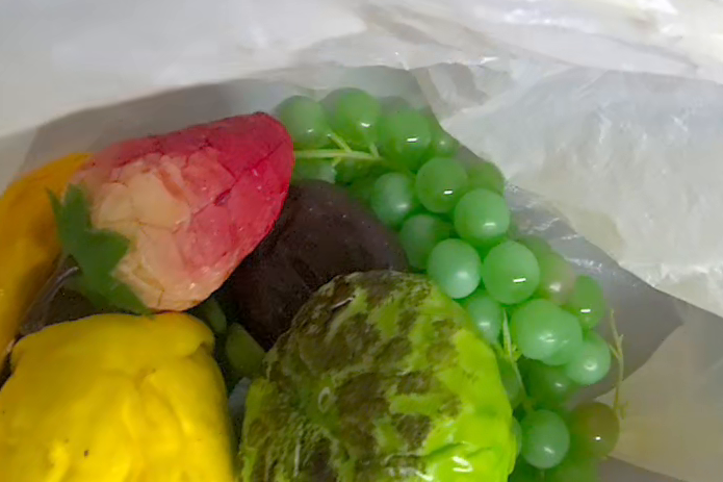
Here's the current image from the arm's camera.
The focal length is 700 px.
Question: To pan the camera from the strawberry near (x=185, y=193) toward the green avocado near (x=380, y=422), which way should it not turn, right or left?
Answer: Left.

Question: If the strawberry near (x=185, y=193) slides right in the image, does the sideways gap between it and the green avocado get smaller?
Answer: Yes.

